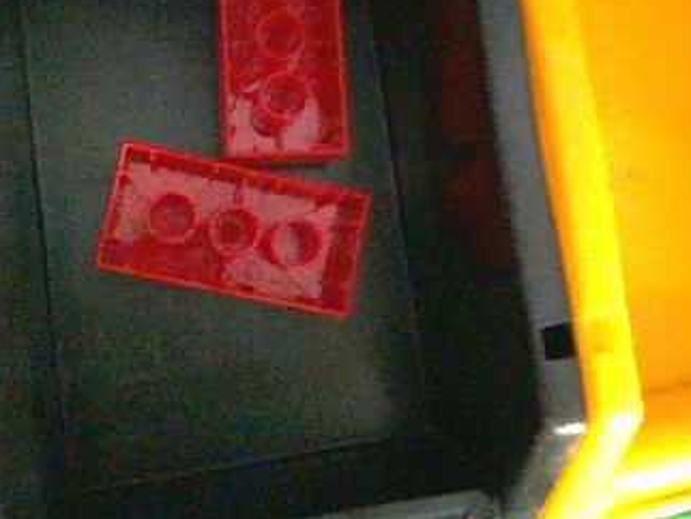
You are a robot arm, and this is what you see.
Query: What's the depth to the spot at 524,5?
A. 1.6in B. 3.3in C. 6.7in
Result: C
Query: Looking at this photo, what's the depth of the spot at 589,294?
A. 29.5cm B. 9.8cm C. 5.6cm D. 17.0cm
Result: D
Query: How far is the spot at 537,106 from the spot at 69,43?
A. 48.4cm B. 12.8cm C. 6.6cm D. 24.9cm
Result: B
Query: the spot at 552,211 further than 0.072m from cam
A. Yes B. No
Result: A
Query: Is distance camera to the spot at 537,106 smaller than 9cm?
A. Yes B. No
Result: B
